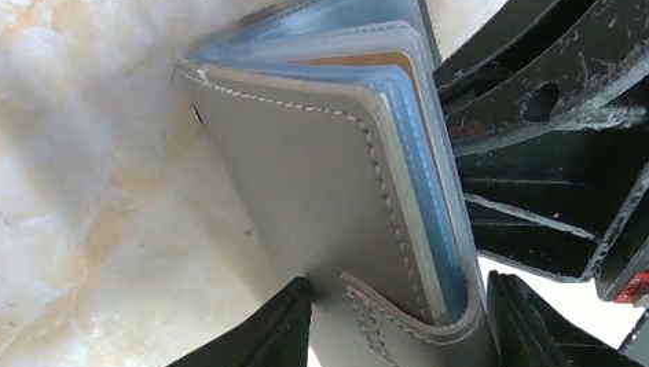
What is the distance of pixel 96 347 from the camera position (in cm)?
15.7

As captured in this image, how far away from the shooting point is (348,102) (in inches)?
3.75

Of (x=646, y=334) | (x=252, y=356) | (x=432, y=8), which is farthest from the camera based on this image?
(x=646, y=334)

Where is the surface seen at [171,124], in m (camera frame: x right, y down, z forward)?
(-0.038, -0.015, 0.157)

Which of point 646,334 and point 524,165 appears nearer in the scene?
point 524,165

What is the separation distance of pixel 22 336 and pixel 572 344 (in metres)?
0.123

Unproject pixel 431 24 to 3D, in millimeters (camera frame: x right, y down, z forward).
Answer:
(36, -54, 199)

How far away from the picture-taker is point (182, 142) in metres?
0.159

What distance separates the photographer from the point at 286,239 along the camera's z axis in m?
0.152

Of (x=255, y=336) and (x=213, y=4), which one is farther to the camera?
(x=213, y=4)

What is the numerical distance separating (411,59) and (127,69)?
8.0 centimetres

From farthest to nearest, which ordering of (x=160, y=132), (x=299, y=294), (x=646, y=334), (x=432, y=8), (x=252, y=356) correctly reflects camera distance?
(x=646, y=334) → (x=432, y=8) → (x=160, y=132) → (x=299, y=294) → (x=252, y=356)

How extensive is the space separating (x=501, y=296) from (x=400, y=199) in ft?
0.168

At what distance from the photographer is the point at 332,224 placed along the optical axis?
0.121m

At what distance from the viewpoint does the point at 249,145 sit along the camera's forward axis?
13.9cm

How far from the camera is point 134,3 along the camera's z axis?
146 millimetres

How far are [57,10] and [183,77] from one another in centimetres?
3.0

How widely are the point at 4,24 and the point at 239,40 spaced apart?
2.01 inches

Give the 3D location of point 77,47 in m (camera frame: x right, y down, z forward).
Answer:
(-0.054, -0.030, 0.142)

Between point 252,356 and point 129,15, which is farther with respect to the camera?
point 129,15

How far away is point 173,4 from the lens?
152 mm

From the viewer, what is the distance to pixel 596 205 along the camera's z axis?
136 millimetres

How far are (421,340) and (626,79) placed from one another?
5.8 centimetres
